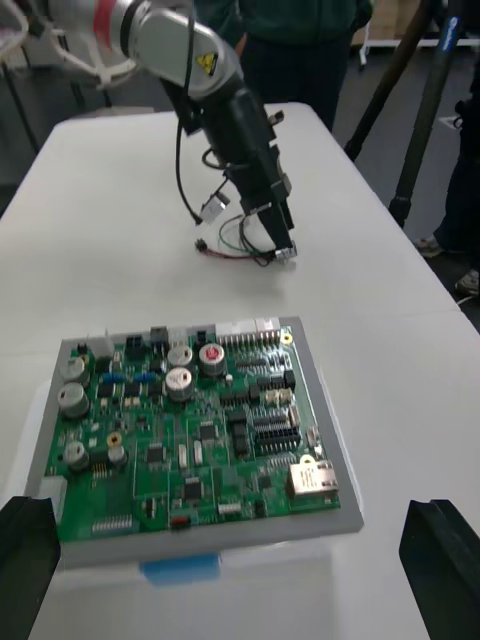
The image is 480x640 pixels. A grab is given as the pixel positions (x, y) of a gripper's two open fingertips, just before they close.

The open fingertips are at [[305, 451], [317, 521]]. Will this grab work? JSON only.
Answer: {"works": true}

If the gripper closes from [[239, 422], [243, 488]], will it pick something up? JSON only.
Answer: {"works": false, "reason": "misses"}

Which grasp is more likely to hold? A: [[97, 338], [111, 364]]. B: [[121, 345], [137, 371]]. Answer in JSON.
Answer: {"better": "A", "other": "finger_hits_object"}

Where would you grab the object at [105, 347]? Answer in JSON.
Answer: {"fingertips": [[98, 333], [116, 367]]}

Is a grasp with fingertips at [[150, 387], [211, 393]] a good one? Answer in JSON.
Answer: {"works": true}

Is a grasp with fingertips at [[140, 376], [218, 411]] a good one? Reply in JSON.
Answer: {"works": true}

